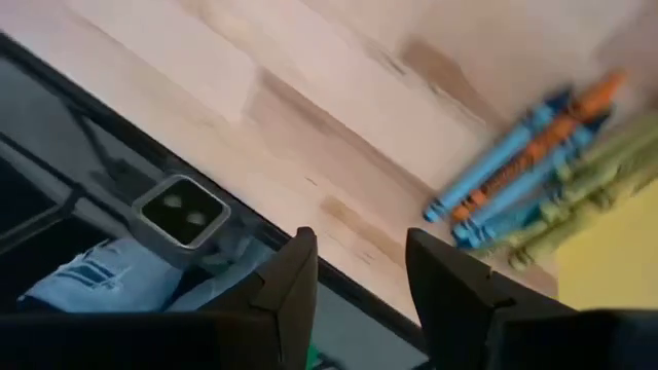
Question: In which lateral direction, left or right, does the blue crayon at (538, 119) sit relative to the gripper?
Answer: right

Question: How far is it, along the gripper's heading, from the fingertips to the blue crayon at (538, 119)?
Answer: 54 millimeters

